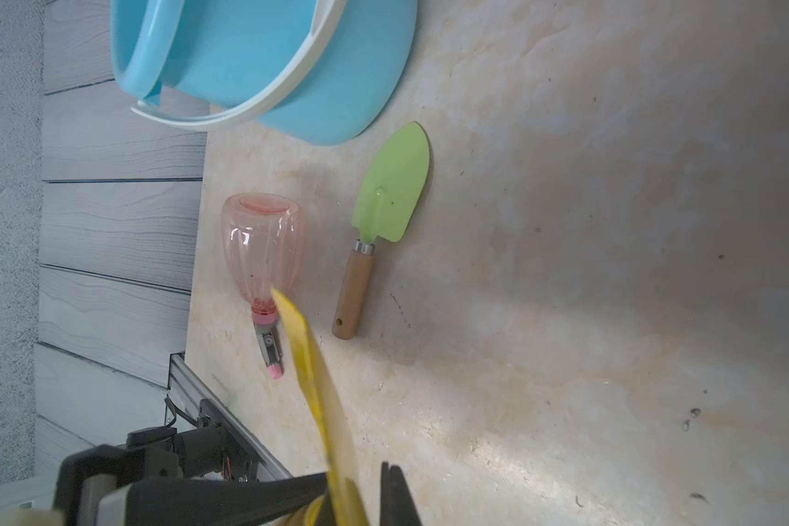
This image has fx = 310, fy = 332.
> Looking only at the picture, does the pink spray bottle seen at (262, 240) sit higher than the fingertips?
yes
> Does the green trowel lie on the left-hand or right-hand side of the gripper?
right
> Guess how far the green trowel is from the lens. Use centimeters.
26
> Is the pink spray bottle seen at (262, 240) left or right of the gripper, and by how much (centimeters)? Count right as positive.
-10
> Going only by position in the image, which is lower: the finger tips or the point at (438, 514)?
the point at (438, 514)
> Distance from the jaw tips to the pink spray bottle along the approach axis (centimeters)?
23
